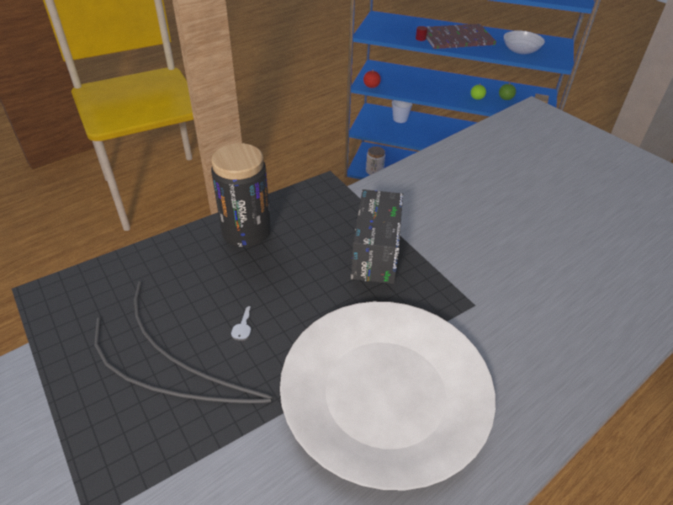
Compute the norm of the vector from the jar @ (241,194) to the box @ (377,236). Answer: Close to 20.3 cm.
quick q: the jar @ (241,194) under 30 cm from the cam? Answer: nope
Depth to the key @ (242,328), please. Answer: Its depth is about 74.8 cm.
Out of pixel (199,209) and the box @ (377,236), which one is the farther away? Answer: The more distant is pixel (199,209).
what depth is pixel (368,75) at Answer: Around 224.4 cm.
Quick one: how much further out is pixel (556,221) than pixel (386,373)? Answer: 22.7 cm.
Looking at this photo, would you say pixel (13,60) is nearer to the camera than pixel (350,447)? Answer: nope
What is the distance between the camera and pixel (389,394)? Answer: It's about 68.0 cm away.
